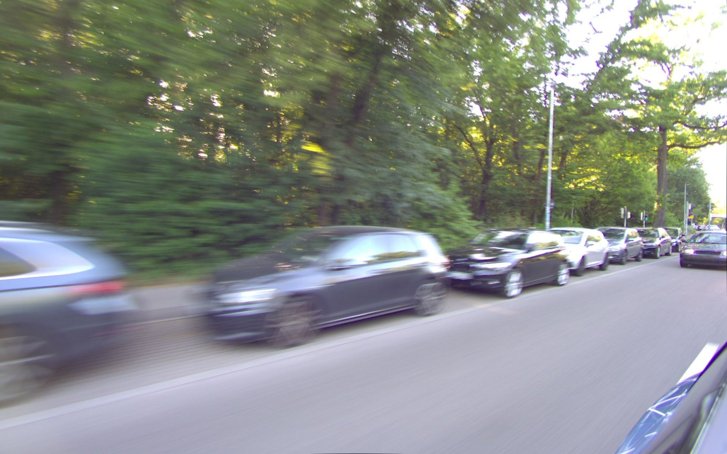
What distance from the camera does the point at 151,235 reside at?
813 cm

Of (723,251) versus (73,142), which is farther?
(723,251)

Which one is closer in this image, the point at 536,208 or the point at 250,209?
the point at 250,209

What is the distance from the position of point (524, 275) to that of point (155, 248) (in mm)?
7969

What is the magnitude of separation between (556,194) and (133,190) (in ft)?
68.4

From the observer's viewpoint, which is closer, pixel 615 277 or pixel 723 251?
pixel 615 277

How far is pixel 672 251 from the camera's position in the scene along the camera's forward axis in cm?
2017

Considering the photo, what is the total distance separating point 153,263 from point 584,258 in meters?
11.8

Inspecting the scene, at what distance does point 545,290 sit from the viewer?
28.5ft

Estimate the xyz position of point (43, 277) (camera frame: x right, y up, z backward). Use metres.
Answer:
(-2.70, -0.46, -3.22)

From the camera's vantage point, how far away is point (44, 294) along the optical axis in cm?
322

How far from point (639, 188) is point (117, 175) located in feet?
165

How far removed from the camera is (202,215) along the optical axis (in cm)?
879

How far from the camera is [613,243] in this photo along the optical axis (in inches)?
593

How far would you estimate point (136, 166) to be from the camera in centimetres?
835

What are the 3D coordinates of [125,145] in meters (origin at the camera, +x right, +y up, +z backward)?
(-5.33, 1.70, -8.57)

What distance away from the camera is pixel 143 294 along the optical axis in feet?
22.9

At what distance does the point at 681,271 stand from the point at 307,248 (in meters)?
13.3

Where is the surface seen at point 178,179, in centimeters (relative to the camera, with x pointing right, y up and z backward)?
(-413, 96, -860)

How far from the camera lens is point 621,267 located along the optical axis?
13548 mm

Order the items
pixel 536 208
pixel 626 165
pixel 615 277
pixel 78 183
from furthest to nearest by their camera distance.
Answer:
1. pixel 626 165
2. pixel 536 208
3. pixel 615 277
4. pixel 78 183

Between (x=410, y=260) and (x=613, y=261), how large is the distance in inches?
527

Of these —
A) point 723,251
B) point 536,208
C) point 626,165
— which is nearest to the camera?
point 723,251
